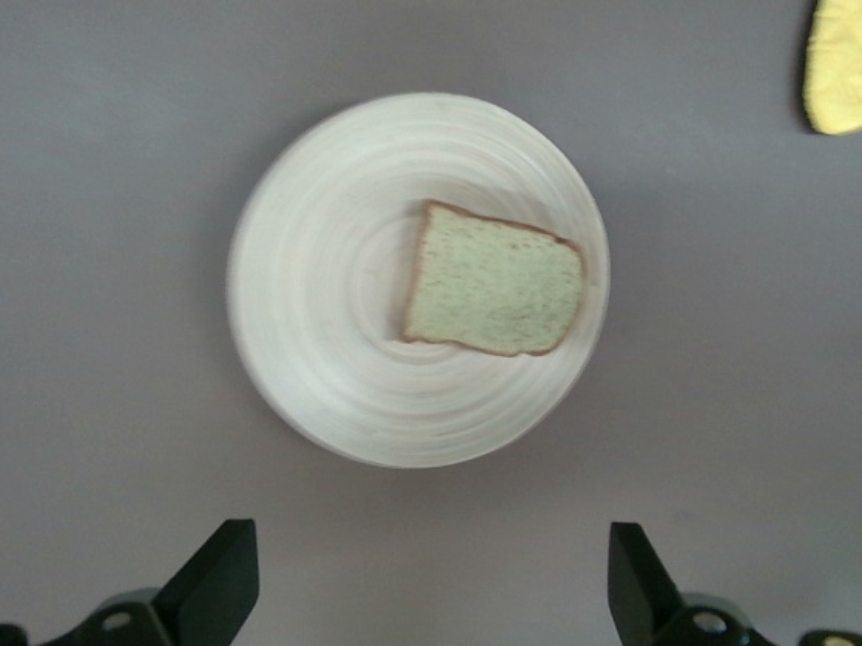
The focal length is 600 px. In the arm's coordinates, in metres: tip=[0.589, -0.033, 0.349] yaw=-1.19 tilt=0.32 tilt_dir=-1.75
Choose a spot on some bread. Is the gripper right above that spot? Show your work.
Bread: at (498, 285)
Spot straight below the gripper: (341, 309)
Offset right in the image ≈ 0.125 m
Offset up in the image ≈ 0.014 m
Image right, in the arm's axes = (cos(yaw), sin(yaw)) = (cos(-1.19), sin(-1.19)) = (0.372, -0.928)
Image up, in the arm's axes = (-sin(yaw), cos(yaw)) = (0.928, 0.372)
Move = offset right × image right + offset up × image up = 0.125 × (0.372, -0.928) + 0.014 × (0.928, 0.372) = (0.059, -0.111) m
Target = tip + move = (0.589, -0.033) + (0.059, -0.111) = (0.648, -0.144) m
Distance to move = √(0.059² + (-0.111)²) = 0.126 m
Lined up (within 0.02 m)? 0.126 ≥ 0.02, so no
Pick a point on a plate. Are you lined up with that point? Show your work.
Plate: at (327, 232)
Spot straight below the gripper: (341, 309)
Offset right in the image ≈ -0.006 m
Offset up in the image ≈ 0.063 m
Image right, in the arm's axes = (cos(yaw), sin(yaw)) = (cos(-1.19), sin(-1.19)) = (0.372, -0.928)
Image up, in the arm's axes = (-sin(yaw), cos(yaw)) = (0.928, 0.372)
Move = offset right × image right + offset up × image up = -0.006 × (0.372, -0.928) + 0.063 × (0.928, 0.372) = (0.056, 0.029) m
Target = tip + move = (0.589, -0.033) + (0.056, 0.029) = (0.645, -0.004) m
Distance to move = √(0.056² + 0.029²) = 0.063 m
Lined up (within 0.02 m)? 0.063 ≥ 0.02, so no
